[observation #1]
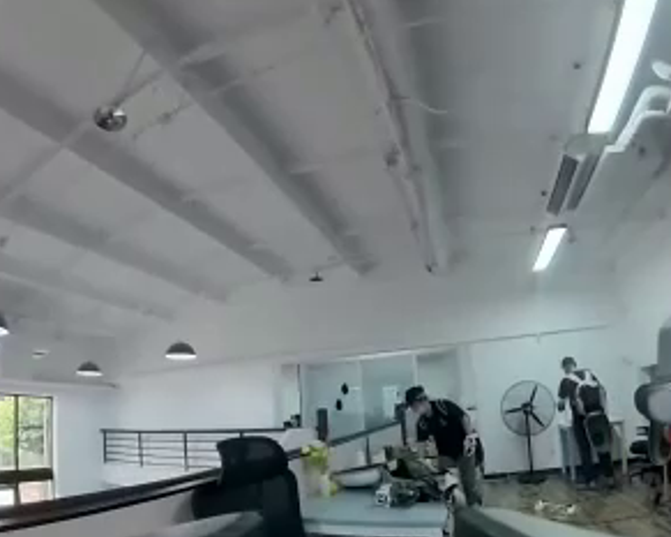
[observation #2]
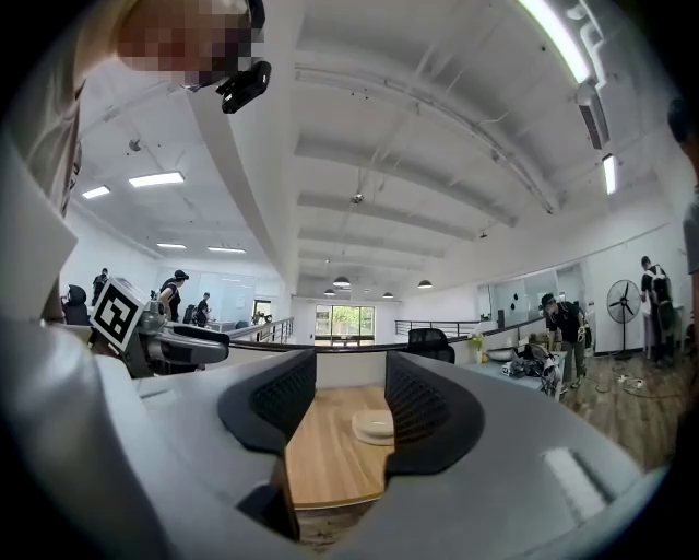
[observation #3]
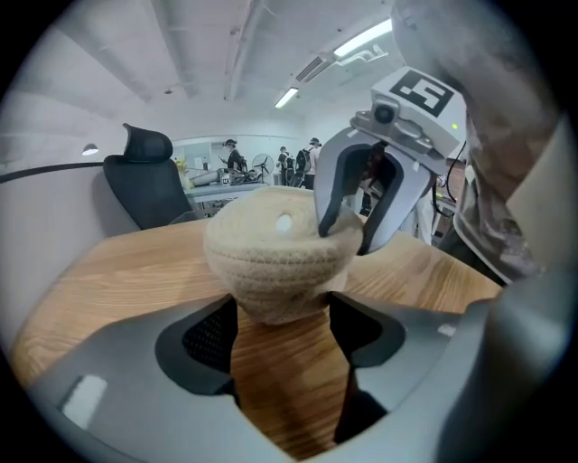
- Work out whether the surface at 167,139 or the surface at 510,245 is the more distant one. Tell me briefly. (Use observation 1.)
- That's the surface at 510,245.
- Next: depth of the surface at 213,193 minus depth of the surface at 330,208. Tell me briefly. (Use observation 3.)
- The gap is 0.81 metres.
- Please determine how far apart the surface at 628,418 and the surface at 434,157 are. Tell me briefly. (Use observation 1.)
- 4.74 metres
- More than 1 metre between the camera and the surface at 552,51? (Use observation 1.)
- Yep.
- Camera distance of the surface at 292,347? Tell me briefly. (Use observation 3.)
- Close to 0.08 metres.
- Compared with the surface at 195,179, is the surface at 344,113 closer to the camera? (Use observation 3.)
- Nope.
